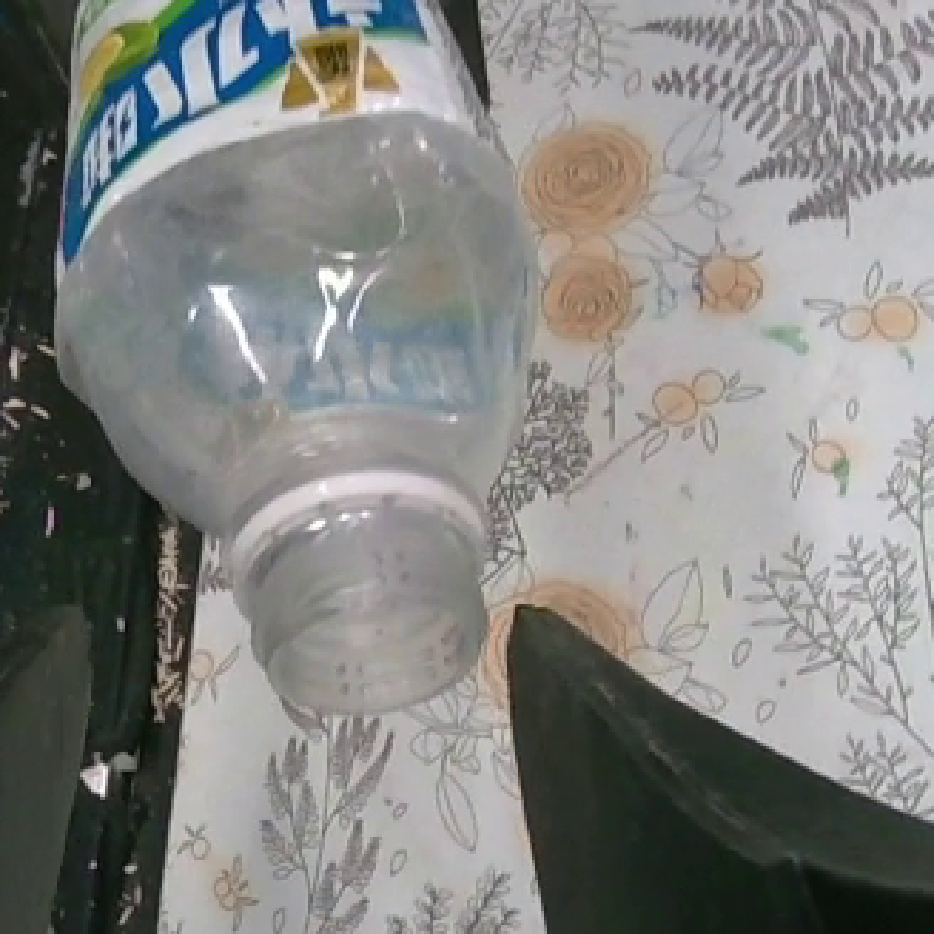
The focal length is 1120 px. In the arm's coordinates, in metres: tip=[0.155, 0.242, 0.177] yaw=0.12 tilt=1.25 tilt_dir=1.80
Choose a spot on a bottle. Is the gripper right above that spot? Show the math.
Bottle: pixel (297, 263)
Going straight down, the gripper lands at: (298, 634)
Error right in the image ≈ 0.009 m
Error up in the image ≈ 0.038 m
Image right, in the arm's axes = (cos(yaw), sin(yaw)) = (cos(0.12), sin(0.12)) = (0.993, 0.120)
Image up, in the arm's axes = (-sin(yaw), cos(yaw)) = (-0.120, 0.993)
Move = error right × image right + error up × image up = 0.009 × (0.993, 0.120) + 0.038 × (-0.120, 0.993) = (0.004, 0.039) m
Target = tip + move = (0.155, 0.242) + (0.004, 0.039) = (0.159, 0.281) m
Length of the move = √(0.004² + 0.039²) = 0.039 m
Lined up (within 0.02 m)? 0.039 ≥ 0.02, so no
